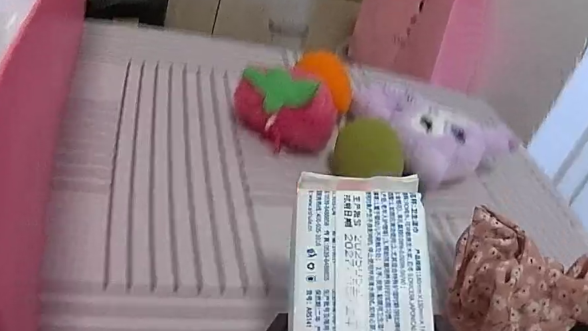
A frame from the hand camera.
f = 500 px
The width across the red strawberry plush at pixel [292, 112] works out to 0.042 meters.
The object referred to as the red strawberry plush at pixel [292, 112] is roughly 0.064 meters long.
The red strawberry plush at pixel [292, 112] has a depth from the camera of 0.281 meters.
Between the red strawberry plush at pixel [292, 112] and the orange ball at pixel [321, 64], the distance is 0.066 meters.
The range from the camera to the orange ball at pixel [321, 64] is 0.329 meters.
